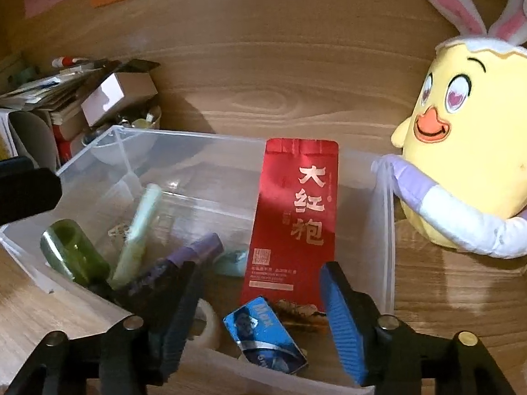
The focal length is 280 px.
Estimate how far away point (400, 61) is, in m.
0.239
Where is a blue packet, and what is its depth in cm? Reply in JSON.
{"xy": [266, 337], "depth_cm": 14.3}
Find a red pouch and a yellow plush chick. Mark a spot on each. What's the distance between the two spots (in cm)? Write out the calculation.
Red pouch: pixel (295, 221), depth ~ 18.3 cm
Yellow plush chick: pixel (486, 152), depth ~ 13.2 cm
Offset across the image ~ 12.7 cm
Depth offset = 18.3 - 13.2 = 5.1 cm
Straight-line distance = sqrt(offset across the image**2 + depth offset**2) = sqrt(12.7**2 + 5.1**2) = 13.7 cm
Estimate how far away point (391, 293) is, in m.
0.109
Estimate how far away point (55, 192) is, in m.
0.097
